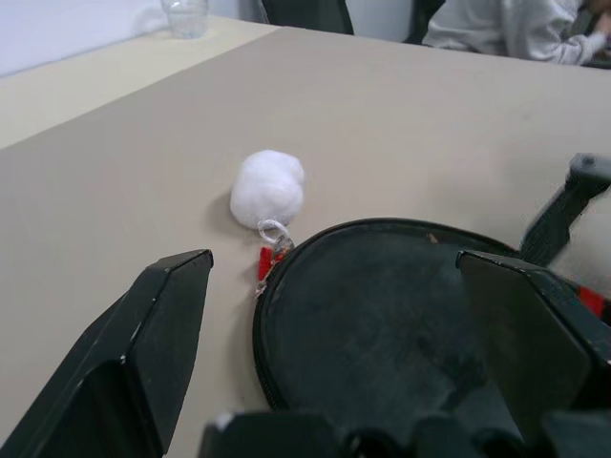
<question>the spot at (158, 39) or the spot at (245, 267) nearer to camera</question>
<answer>spot at (245, 267)</answer>
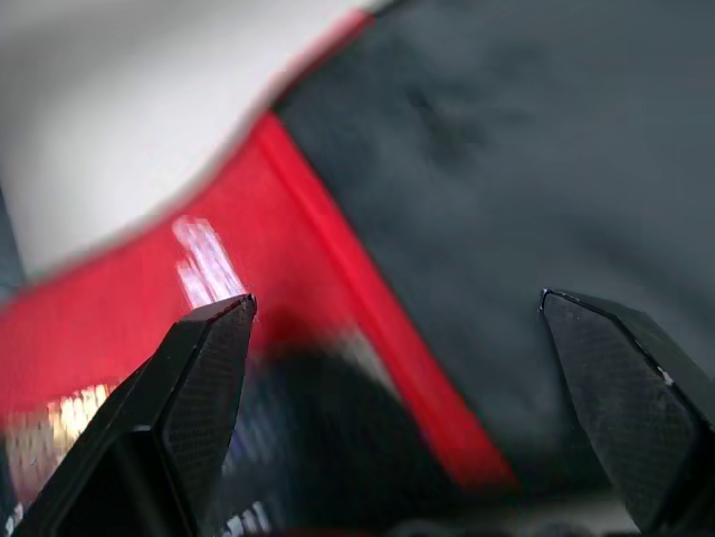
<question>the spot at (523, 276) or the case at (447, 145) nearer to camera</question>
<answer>spot at (523, 276)</answer>
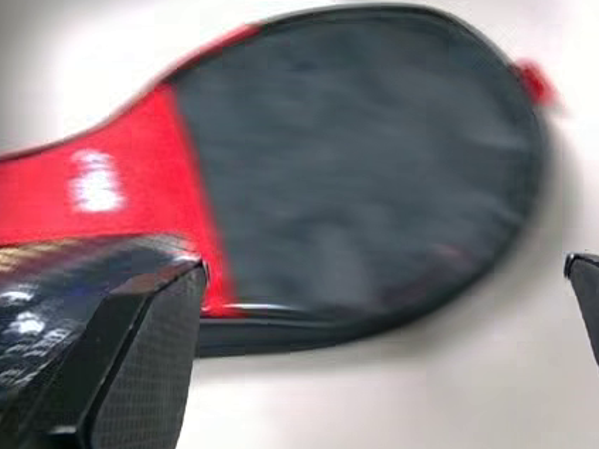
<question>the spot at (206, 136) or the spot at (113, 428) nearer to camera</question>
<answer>spot at (113, 428)</answer>
